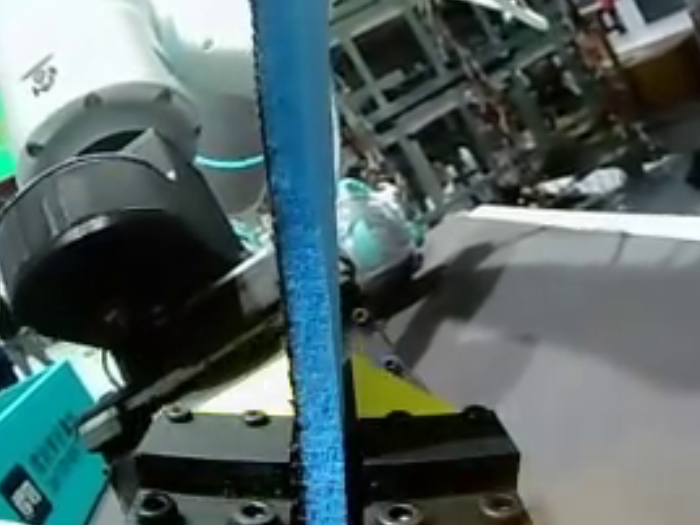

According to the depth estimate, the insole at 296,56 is 6 centimeters from the camera.
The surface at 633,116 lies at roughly 267 centimeters from the camera.
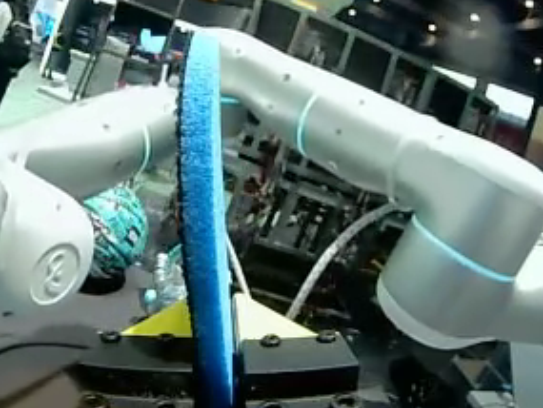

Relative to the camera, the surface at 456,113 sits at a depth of 240 centimeters.
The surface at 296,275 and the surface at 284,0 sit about 188 centimeters from each other.
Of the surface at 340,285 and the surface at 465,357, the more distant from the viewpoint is the surface at 340,285.
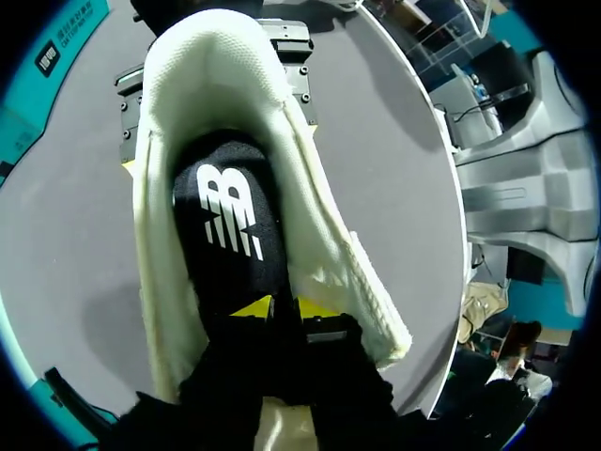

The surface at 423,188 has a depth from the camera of 22 centimeters.
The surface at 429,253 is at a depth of 22 centimeters.
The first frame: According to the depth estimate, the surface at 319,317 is 7 centimeters from the camera.
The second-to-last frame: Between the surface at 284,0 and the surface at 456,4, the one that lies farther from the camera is the surface at 456,4.
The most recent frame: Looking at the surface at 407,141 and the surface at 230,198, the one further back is the surface at 407,141.
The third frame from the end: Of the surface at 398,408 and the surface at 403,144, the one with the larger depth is the surface at 403,144.
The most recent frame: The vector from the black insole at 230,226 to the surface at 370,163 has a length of 16 centimeters.
